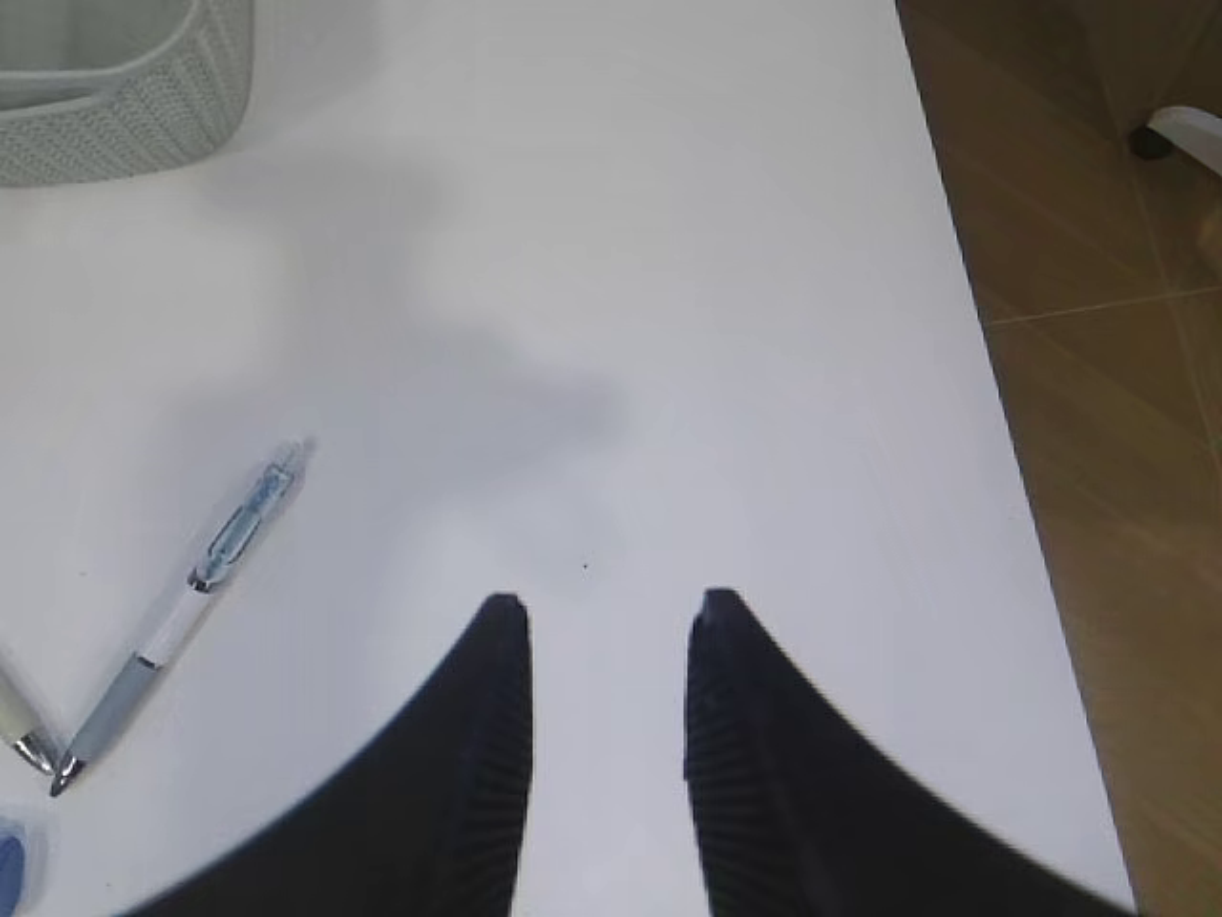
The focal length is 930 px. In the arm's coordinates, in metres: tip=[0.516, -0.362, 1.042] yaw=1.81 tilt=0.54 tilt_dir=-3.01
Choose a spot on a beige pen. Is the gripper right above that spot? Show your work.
Beige pen: pixel (23, 734)
Spot straight below the gripper: (551, 558)
Error right in the image ≈ -0.189 m
Error up in the image ≈ -0.060 m
Image right, in the arm's axes = (cos(yaw), sin(yaw)) = (cos(1.81), sin(1.81)) = (-0.237, 0.972)
Image up, in the arm's axes = (-sin(yaw), cos(yaw)) = (-0.972, -0.237)
Move = error right * image right + error up * image up = -0.189 * (-0.237, 0.972) + (-0.060) * (-0.972, -0.237) = (0.103, -0.169) m
New position = tip + move = (0.516, -0.362) + (0.103, -0.169) = (0.619, -0.531) m
Distance to move = sqrt(0.103^2 + (-0.169)^2) = 0.198 m
Lined up (within 0.02 m)? 0.198 >= 0.02, so no
